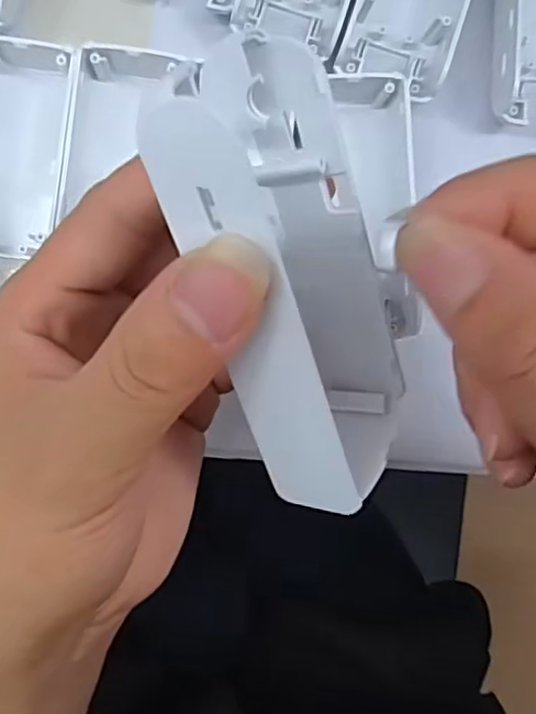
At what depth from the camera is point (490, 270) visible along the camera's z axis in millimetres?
125

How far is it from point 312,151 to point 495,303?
55 millimetres

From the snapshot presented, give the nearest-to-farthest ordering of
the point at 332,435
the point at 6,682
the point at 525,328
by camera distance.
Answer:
the point at 525,328 → the point at 332,435 → the point at 6,682

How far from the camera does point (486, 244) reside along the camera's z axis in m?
0.125

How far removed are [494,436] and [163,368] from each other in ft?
0.235

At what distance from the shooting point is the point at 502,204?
129mm

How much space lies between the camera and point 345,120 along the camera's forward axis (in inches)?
10.78

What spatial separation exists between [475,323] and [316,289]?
72 millimetres

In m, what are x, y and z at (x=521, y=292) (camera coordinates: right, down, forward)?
(0.047, -0.012, 0.122)

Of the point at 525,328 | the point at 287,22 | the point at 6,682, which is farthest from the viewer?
the point at 287,22

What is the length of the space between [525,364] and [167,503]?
0.113 m

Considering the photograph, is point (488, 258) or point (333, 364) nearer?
point (488, 258)

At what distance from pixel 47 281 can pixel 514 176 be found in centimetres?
10.9

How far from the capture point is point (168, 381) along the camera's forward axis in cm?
12.6

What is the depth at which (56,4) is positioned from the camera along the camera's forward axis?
26.3 cm

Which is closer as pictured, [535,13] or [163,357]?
[163,357]

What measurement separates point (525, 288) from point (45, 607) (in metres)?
0.127

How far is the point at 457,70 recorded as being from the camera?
0.913 feet

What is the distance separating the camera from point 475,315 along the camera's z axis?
0.413 ft

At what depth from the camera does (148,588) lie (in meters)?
0.190

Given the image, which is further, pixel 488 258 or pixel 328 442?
pixel 328 442

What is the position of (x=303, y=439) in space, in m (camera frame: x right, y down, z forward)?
(0.008, 0.019, 0.148)

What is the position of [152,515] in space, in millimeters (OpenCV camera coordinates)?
(-34, 45, 187)
